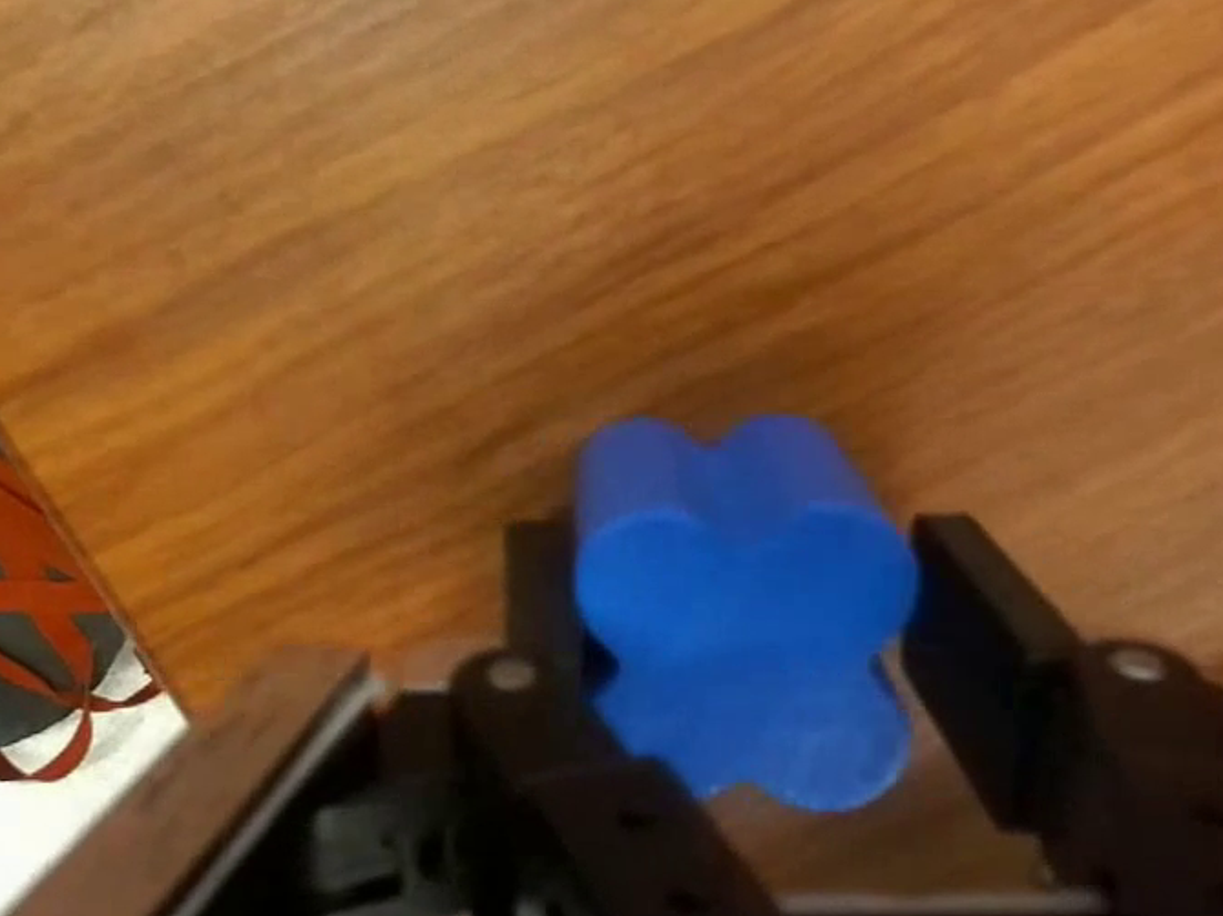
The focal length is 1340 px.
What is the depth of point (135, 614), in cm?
19.5
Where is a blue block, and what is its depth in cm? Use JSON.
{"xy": [747, 579], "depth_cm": 14.6}
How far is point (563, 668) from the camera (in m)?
0.127
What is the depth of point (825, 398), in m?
0.183
